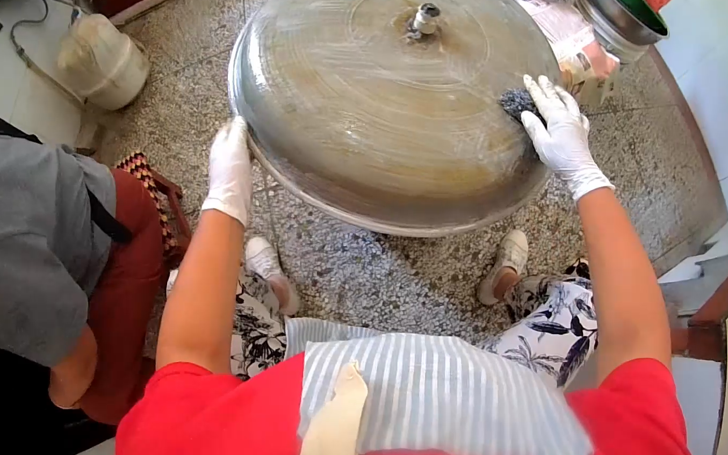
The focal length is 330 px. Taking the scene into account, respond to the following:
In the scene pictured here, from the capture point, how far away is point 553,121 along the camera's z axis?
13.20 inches

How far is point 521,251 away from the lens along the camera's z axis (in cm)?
85.4

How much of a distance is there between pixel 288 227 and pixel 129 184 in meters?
0.47

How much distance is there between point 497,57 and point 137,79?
1.20 metres

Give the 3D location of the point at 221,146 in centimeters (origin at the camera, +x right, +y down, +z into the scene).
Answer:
(-17.7, -10.1, 37.6)

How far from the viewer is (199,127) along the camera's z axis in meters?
0.98

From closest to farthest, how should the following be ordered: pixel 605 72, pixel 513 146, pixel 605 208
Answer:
pixel 605 208 < pixel 513 146 < pixel 605 72

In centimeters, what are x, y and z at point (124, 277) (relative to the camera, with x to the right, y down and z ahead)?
(-45.0, 9.4, 49.7)

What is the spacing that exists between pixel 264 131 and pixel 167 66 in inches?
41.71

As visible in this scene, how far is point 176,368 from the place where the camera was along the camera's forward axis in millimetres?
253

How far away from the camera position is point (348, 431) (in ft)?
0.56

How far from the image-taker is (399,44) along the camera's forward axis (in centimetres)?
38.8

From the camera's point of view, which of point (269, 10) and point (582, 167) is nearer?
point (582, 167)

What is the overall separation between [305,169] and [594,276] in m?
0.35

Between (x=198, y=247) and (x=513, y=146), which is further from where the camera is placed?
(x=513, y=146)

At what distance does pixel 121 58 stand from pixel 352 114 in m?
1.03

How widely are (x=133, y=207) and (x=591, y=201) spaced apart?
703mm

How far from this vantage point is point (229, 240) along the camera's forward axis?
0.36 meters

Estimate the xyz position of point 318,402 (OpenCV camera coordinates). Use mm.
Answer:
(-32, 122, 208)

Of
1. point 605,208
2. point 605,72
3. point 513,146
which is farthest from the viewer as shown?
point 605,72

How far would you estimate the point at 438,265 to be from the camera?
88.7 cm

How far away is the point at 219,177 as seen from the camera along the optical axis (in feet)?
1.18

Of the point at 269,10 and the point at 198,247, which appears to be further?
the point at 269,10
